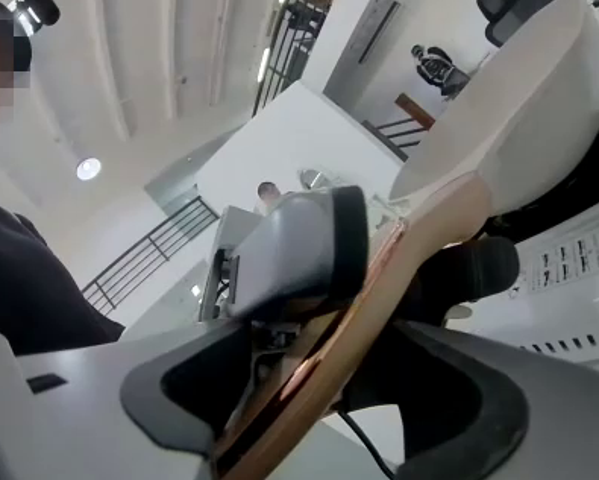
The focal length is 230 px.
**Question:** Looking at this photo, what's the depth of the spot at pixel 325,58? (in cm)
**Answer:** 278.3 centimetres

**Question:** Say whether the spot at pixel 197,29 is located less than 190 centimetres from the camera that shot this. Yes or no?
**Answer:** no

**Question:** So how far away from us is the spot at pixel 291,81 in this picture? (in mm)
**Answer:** 3696 millimetres

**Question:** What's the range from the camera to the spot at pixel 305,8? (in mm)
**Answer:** 2538 millimetres

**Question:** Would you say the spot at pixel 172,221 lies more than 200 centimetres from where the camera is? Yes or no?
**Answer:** yes

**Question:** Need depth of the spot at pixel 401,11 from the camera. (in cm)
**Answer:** 235.2 centimetres

